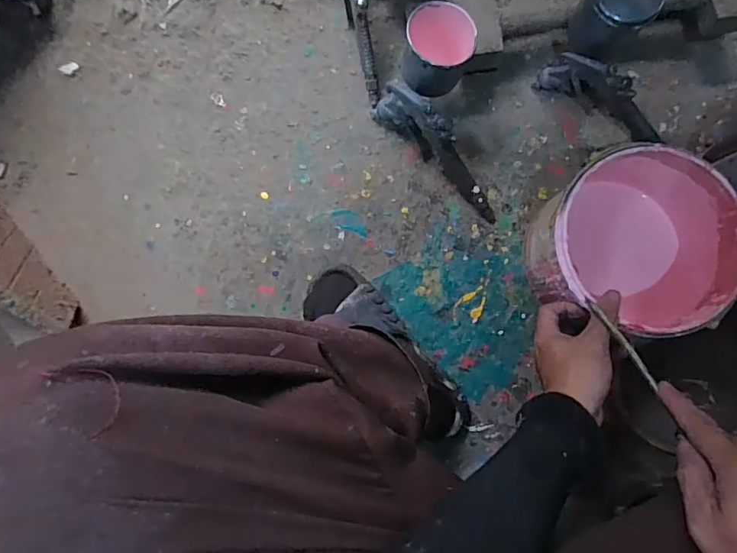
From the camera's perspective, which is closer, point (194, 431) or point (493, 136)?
point (194, 431)

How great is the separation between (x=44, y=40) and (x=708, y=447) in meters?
0.942

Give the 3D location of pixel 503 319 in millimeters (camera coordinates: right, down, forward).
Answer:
(180, 56, 635)

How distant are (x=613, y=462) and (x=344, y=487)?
1.363 feet

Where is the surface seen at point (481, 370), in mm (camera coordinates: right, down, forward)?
(149, 121, 636)

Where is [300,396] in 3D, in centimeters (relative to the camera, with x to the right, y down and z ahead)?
(-4.1, 7.4, 32.2)

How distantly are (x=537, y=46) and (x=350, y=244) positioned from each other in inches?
15.19

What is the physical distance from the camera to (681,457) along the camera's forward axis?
314mm

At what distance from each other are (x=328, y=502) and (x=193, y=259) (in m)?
0.455

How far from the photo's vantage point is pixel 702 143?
23.96 inches

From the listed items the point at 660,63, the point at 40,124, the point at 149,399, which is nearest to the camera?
the point at 149,399

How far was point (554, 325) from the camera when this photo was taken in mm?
458

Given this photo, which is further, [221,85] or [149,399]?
[221,85]

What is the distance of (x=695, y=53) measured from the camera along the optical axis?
2.039 feet

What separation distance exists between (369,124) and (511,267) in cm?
27.7

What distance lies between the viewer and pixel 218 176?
0.696m

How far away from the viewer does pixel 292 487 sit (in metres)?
0.307

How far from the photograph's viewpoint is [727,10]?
541 millimetres

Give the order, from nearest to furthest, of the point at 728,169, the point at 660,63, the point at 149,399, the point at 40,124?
the point at 149,399 → the point at 728,169 → the point at 660,63 → the point at 40,124

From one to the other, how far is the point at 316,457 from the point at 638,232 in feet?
1.461

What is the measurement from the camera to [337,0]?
0.685 metres

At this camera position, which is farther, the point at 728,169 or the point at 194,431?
the point at 728,169

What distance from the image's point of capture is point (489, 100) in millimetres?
658
